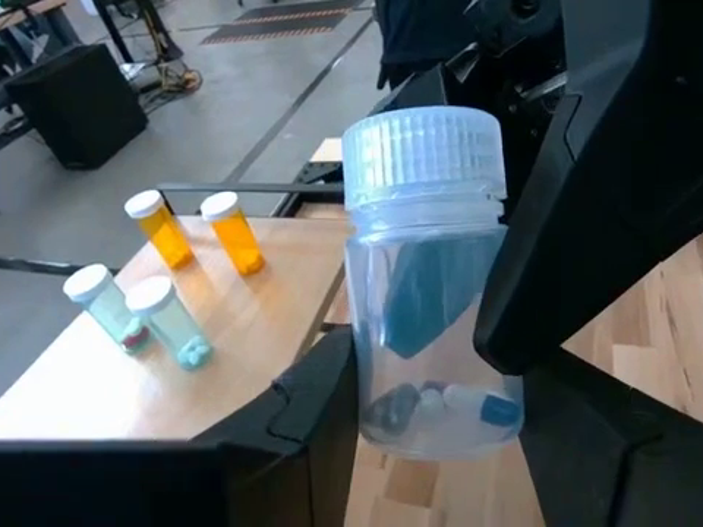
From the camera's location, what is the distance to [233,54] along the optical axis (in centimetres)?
434.9

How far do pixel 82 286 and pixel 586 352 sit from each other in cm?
39.4

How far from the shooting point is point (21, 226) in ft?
9.24

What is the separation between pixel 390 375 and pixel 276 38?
193.00 inches

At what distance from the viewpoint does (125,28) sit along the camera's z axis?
4615 mm

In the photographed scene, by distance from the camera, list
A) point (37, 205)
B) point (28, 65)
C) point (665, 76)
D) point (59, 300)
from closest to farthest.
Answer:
1. point (665, 76)
2. point (59, 300)
3. point (37, 205)
4. point (28, 65)

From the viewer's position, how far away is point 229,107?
3.46 metres

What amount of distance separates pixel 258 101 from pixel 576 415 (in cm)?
360.5

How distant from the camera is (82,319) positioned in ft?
1.25

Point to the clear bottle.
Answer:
[426, 294]

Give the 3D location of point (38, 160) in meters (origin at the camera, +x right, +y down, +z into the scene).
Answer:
(-2.141, -0.710, 3.482)

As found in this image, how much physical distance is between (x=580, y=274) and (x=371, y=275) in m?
0.04

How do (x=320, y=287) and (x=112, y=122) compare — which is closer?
(x=320, y=287)

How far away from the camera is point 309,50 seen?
13.185 feet

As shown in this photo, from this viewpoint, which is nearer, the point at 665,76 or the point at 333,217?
the point at 665,76

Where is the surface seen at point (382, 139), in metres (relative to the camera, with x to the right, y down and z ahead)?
(0.006, -0.023, 0.089)

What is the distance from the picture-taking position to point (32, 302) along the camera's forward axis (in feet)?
7.38

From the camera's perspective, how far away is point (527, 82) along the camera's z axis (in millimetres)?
163
